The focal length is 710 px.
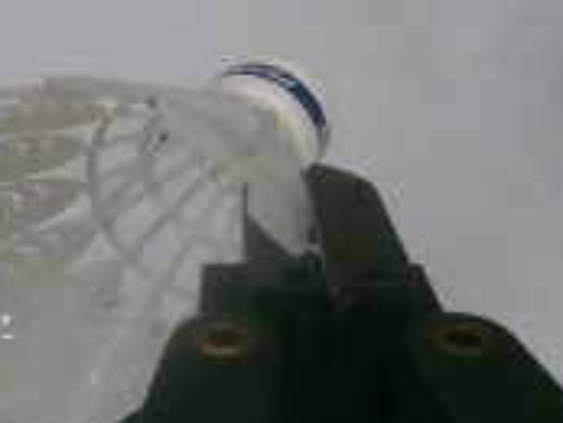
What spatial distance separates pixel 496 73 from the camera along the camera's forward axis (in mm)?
491

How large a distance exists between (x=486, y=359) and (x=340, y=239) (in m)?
0.031

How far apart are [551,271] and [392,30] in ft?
0.605

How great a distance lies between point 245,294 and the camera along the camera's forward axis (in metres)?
0.088

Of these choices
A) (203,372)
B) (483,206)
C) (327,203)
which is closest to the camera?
(203,372)

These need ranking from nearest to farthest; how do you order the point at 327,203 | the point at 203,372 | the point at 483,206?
the point at 203,372 < the point at 327,203 < the point at 483,206

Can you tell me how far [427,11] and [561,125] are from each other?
12.0 cm

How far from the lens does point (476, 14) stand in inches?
19.83

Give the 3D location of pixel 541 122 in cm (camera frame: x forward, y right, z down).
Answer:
(48.9, 17.6, -6.1)

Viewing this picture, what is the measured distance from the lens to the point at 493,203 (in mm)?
452

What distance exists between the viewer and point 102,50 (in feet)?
1.298

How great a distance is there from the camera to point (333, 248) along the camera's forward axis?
9.3 centimetres

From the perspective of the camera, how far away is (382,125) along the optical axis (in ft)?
1.456

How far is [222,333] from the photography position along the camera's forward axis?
7.4 centimetres

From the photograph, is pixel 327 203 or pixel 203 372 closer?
pixel 203 372

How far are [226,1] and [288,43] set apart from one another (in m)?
0.047

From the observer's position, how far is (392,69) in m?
0.461

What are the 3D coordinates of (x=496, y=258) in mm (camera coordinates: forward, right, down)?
(439, 129, 28)

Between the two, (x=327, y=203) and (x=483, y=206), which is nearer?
(x=327, y=203)

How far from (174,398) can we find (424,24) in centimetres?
45.8

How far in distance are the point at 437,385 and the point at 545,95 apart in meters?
0.474

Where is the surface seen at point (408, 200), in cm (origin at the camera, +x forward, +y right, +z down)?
(43.2, 7.5, -0.7)
